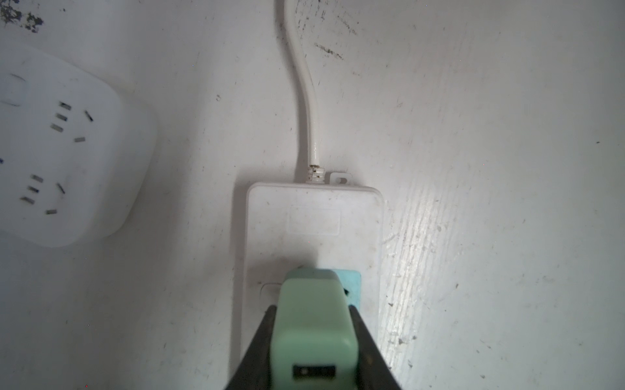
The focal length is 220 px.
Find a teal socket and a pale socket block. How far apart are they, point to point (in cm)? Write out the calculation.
Teal socket: at (354, 283), depth ~ 12.2 cm
Pale socket block: at (61, 152), depth ~ 12.4 cm
Difference across the image ~ 17.9 cm
Depth difference = 12.4 - 12.2 = 0.2 cm
Straight-line distance = sqrt(difference across the image**2 + depth difference**2) = sqrt(17.9**2 + 0.2**2) = 17.9 cm
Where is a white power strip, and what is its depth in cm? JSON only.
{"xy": [312, 219], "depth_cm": 12.2}
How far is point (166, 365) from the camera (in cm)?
15.6
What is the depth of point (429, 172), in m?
0.151
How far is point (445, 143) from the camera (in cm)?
15.1
